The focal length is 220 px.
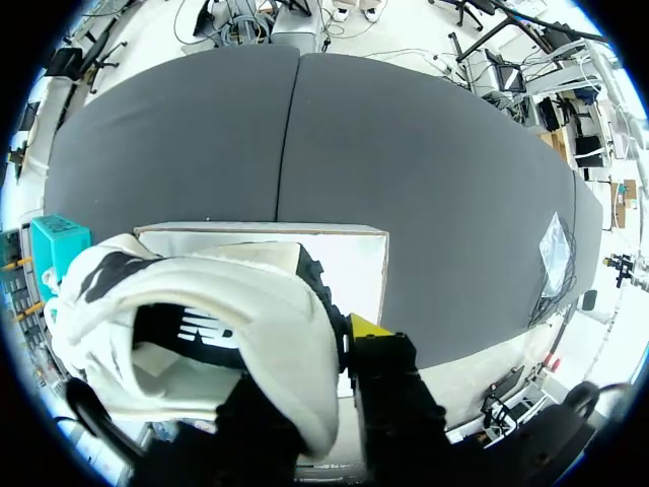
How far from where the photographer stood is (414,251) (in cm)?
38.1

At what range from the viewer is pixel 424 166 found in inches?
14.12

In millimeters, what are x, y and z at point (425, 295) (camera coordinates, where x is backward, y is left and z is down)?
(-400, -199, 118)

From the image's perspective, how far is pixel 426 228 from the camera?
1.236 feet

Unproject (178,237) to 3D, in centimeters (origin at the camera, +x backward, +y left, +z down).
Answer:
(-23.7, 20.3, -0.1)

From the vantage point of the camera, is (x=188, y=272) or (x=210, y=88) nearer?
(x=188, y=272)

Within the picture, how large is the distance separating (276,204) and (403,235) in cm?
23.0

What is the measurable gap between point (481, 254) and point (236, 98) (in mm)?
605

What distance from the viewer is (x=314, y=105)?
324 mm

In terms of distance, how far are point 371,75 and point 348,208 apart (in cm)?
27.5

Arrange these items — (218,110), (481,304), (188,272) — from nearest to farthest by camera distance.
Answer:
(188,272) < (218,110) < (481,304)

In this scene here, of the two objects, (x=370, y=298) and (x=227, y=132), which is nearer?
(x=370, y=298)

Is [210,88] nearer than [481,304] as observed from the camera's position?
Yes

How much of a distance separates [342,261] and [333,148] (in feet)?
0.638

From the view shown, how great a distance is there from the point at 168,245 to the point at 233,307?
0.821ft

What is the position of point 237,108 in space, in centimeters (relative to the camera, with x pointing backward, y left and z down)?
(-31.0, 16.6, -23.7)

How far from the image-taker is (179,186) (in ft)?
1.044

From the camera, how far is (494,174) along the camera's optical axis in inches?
14.82

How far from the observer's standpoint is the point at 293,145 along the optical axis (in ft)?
1.088

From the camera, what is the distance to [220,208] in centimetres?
33.4

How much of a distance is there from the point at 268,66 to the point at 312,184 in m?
0.263

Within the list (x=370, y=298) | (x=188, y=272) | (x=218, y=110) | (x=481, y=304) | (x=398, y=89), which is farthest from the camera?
(x=481, y=304)

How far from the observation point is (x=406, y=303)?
39.8 cm
